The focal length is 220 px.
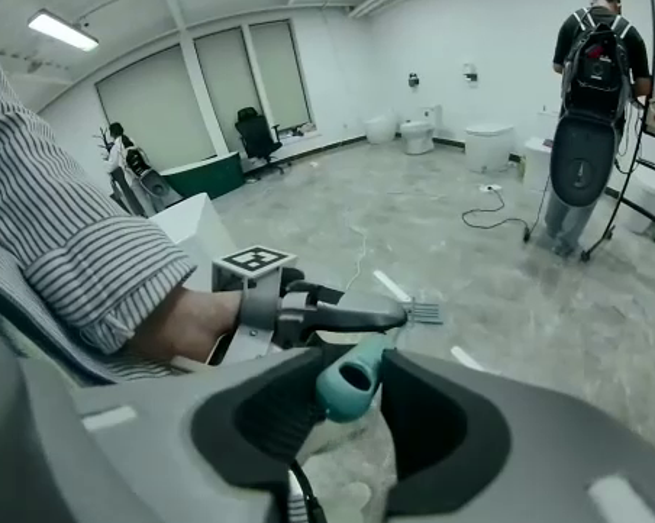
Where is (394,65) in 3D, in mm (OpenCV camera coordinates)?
(1129, -3501, 2924)

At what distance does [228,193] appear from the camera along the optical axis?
10.423 feet

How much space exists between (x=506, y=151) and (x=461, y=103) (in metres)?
1.14

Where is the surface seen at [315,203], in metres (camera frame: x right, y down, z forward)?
(-0.130, -0.580, 2.151)

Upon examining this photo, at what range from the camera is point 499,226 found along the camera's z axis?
125.0 cm

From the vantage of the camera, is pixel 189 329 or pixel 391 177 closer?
pixel 189 329

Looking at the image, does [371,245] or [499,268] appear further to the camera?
[371,245]

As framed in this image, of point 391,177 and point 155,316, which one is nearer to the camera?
point 155,316

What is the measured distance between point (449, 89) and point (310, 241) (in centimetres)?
308.1

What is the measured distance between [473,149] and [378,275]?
1890 mm

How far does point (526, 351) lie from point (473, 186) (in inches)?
65.33

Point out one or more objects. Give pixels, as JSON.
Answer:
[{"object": "backpack", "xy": [596, 63]}, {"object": "handle", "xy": [352, 384]}]

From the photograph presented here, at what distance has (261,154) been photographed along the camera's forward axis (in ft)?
10.83

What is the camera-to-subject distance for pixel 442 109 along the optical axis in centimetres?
263.1

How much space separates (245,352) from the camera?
0.15 m

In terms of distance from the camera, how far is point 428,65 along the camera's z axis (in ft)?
7.81

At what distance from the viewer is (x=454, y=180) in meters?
1.91

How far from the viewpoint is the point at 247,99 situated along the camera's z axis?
3.11m
